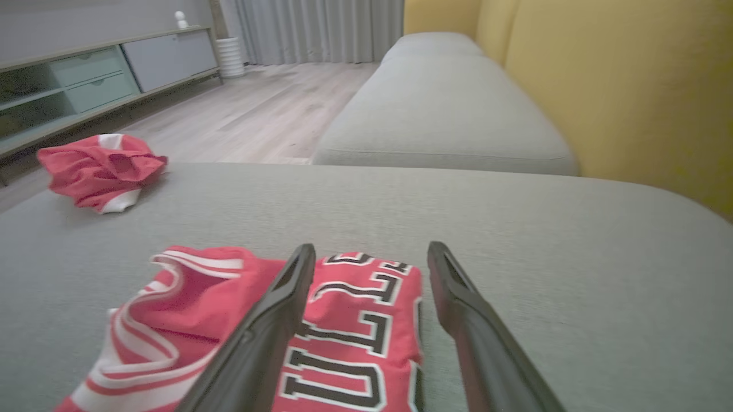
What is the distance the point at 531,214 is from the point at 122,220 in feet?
1.629

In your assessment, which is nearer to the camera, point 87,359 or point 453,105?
point 87,359

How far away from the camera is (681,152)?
0.425m

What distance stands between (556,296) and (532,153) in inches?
15.90

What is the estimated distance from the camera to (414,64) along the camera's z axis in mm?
1137

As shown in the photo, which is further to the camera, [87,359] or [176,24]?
[176,24]

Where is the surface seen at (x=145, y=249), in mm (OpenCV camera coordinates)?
(-239, 23, 299)

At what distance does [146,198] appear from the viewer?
1.262 ft

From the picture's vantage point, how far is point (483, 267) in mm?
257

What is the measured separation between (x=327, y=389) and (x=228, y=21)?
4114 millimetres

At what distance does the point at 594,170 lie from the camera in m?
0.539

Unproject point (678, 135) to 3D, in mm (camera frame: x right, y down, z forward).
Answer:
(489, -146, 416)

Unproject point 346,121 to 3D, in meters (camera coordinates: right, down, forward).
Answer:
(-0.049, -0.262, 0.683)

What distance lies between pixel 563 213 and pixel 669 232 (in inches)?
4.37

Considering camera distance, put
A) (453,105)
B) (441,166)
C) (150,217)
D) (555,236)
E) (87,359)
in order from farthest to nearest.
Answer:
(453,105), (441,166), (150,217), (555,236), (87,359)

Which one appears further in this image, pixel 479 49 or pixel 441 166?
pixel 479 49

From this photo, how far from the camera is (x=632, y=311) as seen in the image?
0.220m

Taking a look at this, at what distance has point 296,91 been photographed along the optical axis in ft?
7.924

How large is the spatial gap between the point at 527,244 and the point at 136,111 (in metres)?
2.942

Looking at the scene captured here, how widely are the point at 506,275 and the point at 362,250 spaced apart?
13.3cm

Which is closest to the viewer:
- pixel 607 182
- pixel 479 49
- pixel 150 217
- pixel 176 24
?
pixel 150 217

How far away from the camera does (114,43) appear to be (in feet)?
5.585

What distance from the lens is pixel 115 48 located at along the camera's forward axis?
5.703 feet
